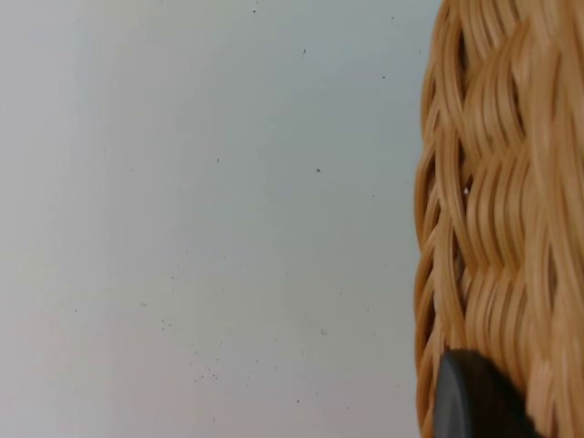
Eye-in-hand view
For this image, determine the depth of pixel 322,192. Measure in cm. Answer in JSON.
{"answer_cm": 28.4}
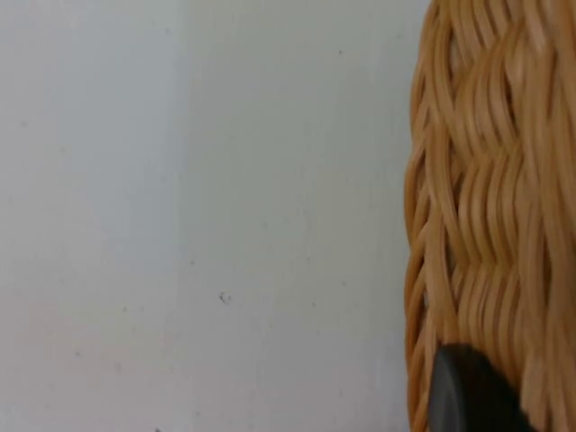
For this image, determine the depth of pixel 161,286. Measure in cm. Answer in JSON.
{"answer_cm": 13.4}
